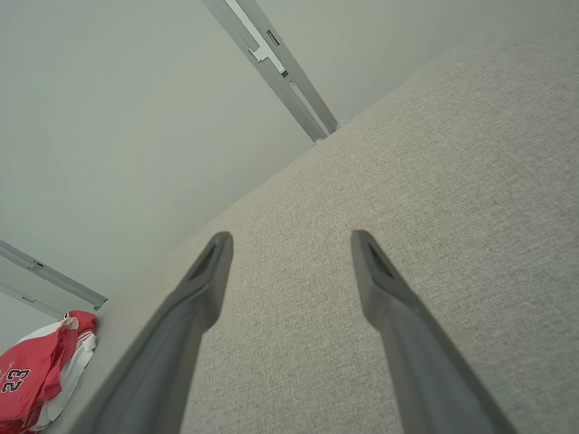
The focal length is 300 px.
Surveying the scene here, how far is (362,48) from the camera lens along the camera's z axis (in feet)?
2.113

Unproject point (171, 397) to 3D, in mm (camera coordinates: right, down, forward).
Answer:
(-25, 38, 61)

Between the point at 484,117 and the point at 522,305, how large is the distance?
168 millimetres

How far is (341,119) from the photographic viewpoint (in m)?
0.745

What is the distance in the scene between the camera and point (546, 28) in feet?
0.918

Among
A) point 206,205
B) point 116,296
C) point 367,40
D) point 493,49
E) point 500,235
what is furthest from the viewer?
point 206,205

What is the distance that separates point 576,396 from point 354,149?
279mm

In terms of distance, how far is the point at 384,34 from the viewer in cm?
62.8

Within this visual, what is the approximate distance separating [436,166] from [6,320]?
115.0 centimetres

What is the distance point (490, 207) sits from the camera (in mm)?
197

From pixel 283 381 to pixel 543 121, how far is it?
26.4 cm

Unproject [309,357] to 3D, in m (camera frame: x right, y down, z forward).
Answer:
(0.014, 0.099, 0.210)

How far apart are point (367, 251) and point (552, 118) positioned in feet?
0.703

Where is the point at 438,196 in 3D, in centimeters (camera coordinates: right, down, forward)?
(11.3, -1.6, 22.8)

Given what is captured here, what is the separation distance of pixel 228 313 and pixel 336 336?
131mm

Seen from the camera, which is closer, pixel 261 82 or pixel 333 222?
pixel 333 222

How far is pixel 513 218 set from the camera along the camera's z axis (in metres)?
0.183

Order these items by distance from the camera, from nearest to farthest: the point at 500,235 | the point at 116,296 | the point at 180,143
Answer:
the point at 500,235, the point at 116,296, the point at 180,143

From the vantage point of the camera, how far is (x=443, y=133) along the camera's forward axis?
0.270 m

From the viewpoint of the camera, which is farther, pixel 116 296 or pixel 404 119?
pixel 116 296

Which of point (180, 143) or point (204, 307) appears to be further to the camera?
point (180, 143)

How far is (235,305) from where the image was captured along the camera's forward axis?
0.974 feet

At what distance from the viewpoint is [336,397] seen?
0.183 meters
